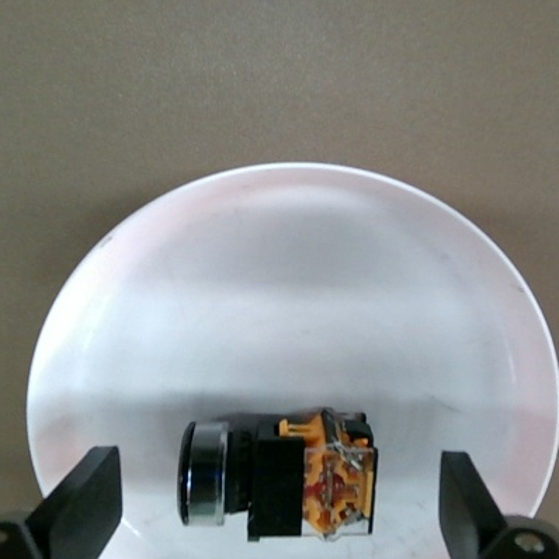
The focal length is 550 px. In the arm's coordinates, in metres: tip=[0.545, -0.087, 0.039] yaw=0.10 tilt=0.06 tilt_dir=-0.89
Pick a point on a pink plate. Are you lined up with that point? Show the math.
Pink plate: at (290, 285)
Spot straight below the gripper: (286, 421)
Gap right in the image ≈ 0.002 m
Gap up in the image ≈ 0.047 m
Image right, in the arm's axes = (cos(yaw), sin(yaw)) = (cos(0.10), sin(0.10)) = (0.995, 0.100)
Image up, in the arm's axes = (-sin(yaw), cos(yaw)) = (-0.100, 0.995)
Move = gap right * image right + gap up * image up = 0.002 * (0.995, 0.100) + 0.047 * (-0.100, 0.995) = (-0.003, 0.047) m
Goal = tip + move = (0.545, -0.087) + (-0.003, 0.047) = (0.542, -0.040) m
Length of the move = sqrt((-0.003)^2 + 0.047^2) = 0.047 m
Lined up (within 0.02 m)? 0.047 >= 0.02, so no
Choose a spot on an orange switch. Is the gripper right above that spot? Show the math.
Orange switch: at (284, 474)
Spot straight below the gripper: (286, 421)
Gap right in the image ≈ -0.001 m
Gap up in the image ≈ -0.013 m
Image right, in the arm's axes = (cos(yaw), sin(yaw)) = (cos(0.10), sin(0.10)) = (0.995, 0.100)
Image up, in the arm's axes = (-sin(yaw), cos(yaw)) = (-0.100, 0.995)
Move = gap right * image right + gap up * image up = -0.001 * (0.995, 0.100) + (-0.013) * (-0.100, 0.995) = (0.000, -0.013) m
Goal = tip + move = (0.545, -0.087) + (0.000, -0.013) = (0.545, -0.100) m
Length of the move = sqrt(0.000^2 + (-0.013)^2) = 0.013 m
Lined up (within 0.02 m)? 0.013 < 0.02, so yes
